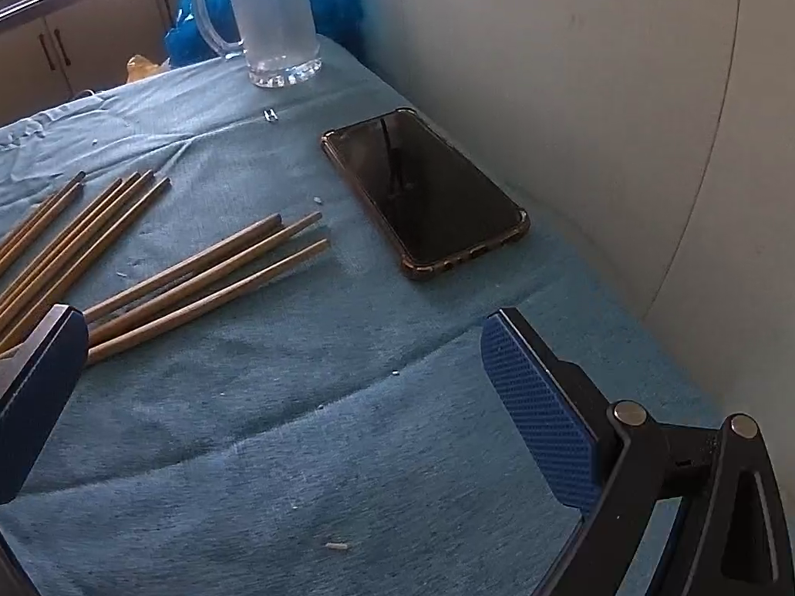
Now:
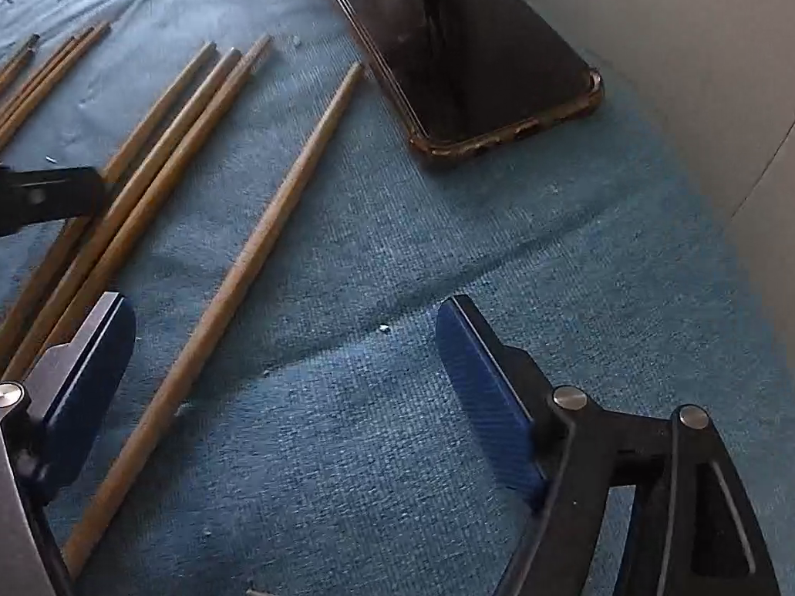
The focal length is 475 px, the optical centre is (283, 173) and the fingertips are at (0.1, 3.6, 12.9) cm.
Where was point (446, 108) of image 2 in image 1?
[424, 240]
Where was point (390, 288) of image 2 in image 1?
[397, 350]
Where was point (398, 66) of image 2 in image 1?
[389, 214]
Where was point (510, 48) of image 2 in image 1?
[465, 197]
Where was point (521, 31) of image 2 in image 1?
[473, 185]
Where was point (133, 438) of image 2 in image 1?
[230, 452]
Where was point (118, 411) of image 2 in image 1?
[214, 439]
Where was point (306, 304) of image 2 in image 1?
[343, 364]
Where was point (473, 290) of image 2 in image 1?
[450, 347]
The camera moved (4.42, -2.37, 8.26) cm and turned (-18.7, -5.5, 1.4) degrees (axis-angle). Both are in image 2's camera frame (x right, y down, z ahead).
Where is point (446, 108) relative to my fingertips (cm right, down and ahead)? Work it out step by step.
Match in image 1: (424, 240)
Lens distortion: small
Without the rotation = (424, 240) rotated by (18.7, 5.5, -1.4) degrees = (477, 79)
Shift in x = 477 − 446 = 31 px
Pixels from centre = 477 − 283 = 194 px
Depth = (focal length × move right − pixels from centre × move ahead) / shift = (475 × 4.42 − 194 × 8.26) / 31 = (2099.5 − 1602.44) / 31 = 497.06 / 31 = 16.0 cm
Right of the camera ≈ 5.8 cm
Down from the camera ≈ -2.3 cm
From the fingertips = (right, down, depth) − fingertips = (5.8, -2.3, 16.0) − (0.1, 3.6, 12.9) = (5.7, -5.9, 3.1) cm
Is that point where the fingertips would close? no
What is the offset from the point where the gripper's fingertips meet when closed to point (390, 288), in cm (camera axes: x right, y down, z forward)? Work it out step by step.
Match in image 1: (397, 350)
Lens distortion: too large to triangulate
Depth by eye ≈ 14.0 cm
Right of the camera ≈ 3.3 cm
Down from the camera ≈ 3.5 cm
From the fingertips = (right, down, depth) − fingertips = (3.3, 3.5, 14.0) − (0.1, 3.6, 12.9) = (3.2, -0.1, 1.1) cm
Is that point where the fingertips would close? maybe
